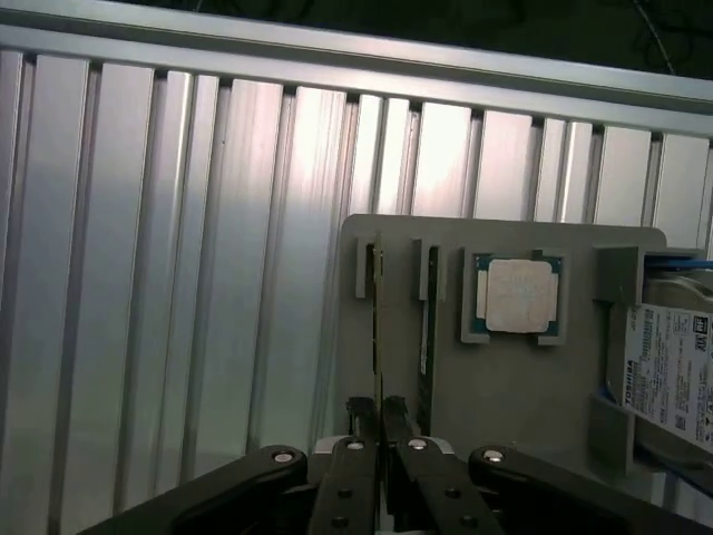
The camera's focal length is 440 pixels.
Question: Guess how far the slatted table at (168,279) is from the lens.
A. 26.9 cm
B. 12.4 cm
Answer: A. 26.9 cm

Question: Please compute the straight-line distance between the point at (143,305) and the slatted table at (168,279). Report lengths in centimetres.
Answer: 2.3 cm

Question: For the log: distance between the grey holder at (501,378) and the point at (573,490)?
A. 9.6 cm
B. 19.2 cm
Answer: B. 19.2 cm

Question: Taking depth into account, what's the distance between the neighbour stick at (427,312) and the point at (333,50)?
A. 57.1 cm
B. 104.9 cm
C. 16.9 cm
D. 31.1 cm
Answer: C. 16.9 cm

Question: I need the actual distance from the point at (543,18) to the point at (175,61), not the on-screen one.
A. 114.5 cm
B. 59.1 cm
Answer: A. 114.5 cm

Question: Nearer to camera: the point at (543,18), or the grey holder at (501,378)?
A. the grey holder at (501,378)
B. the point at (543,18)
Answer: A. the grey holder at (501,378)

